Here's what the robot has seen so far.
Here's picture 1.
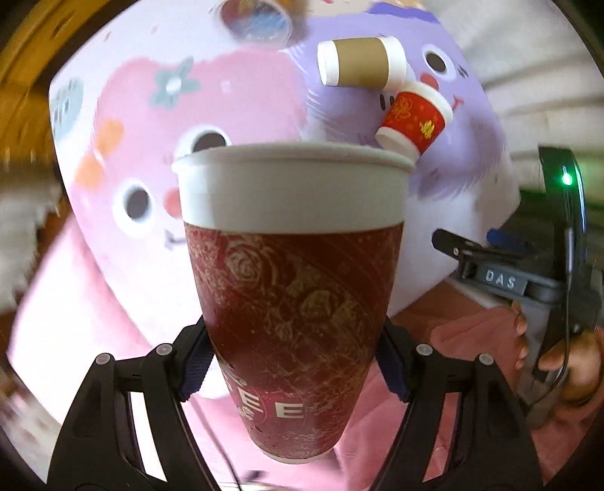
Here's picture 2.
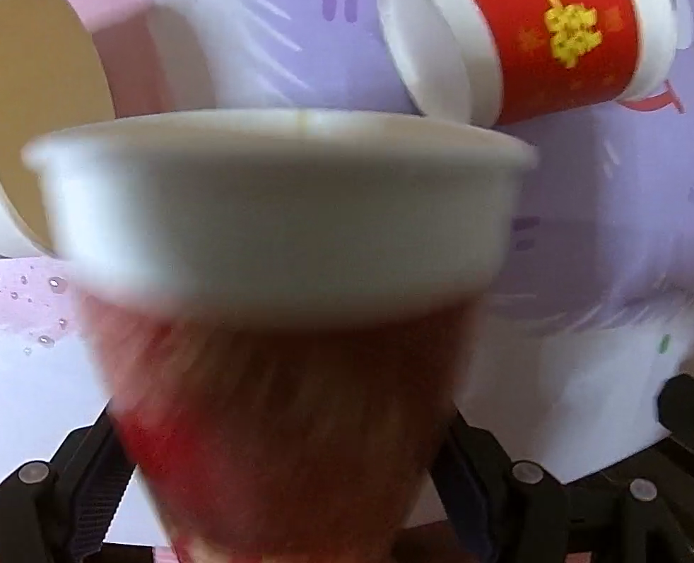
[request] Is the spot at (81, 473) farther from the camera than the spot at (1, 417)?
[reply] No.
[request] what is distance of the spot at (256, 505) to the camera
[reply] 7.0 cm.
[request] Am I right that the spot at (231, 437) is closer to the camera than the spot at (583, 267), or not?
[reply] Yes.
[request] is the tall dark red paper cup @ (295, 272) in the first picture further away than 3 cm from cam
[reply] Yes.
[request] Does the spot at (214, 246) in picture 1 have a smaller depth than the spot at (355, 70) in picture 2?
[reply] Yes.
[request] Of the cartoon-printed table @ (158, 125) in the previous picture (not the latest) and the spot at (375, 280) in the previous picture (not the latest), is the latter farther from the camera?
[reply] No.
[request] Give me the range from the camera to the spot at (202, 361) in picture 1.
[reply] 8.8 cm.
